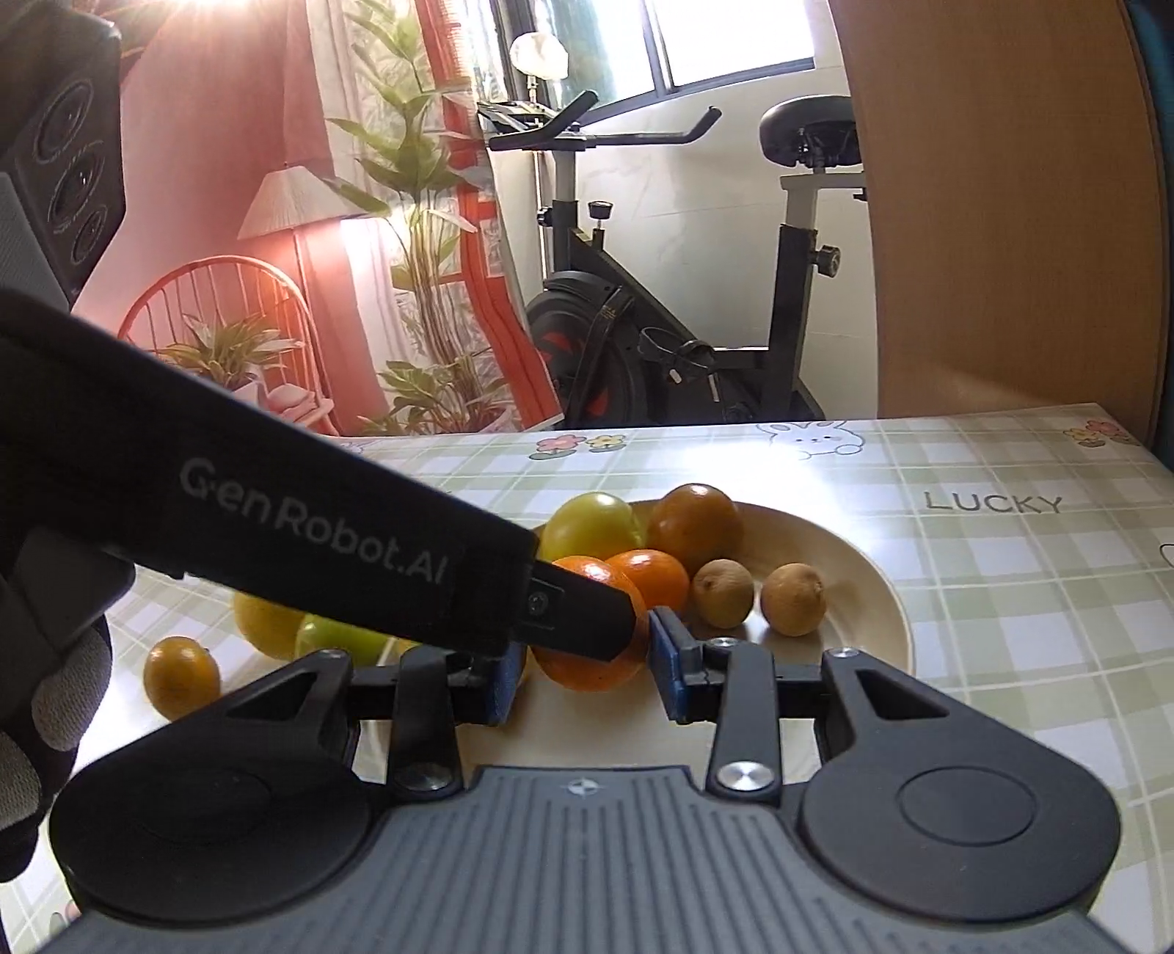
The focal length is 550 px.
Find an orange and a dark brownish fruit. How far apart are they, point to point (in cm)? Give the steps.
Orange: pixel (658, 574), depth ≈ 19.7 cm
Dark brownish fruit: pixel (695, 521), depth ≈ 22.2 cm
Gap across the image ≈ 2.6 cm
Depth gap = 22.2 - 19.7 = 2.5 cm
Distance = √(gap across the image² + depth gap²) = √(2.6² + 2.5²) = 3.6 cm
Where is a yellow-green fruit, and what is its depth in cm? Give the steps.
Position in the image: (596, 525)
Edges: (545, 528), (639, 524)
Apparent size = √((639 - 545)² + (528 - 524)²) = 94 px
Real size ≈ 4.1 cm
Distance = focal length × real size / apparent size = 550 × 4.1 / 94 = 24.0 cm
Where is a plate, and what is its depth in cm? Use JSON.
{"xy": [556, 726], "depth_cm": 18.0}
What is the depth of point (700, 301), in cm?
130.9
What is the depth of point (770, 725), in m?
0.067
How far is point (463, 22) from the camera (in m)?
0.908
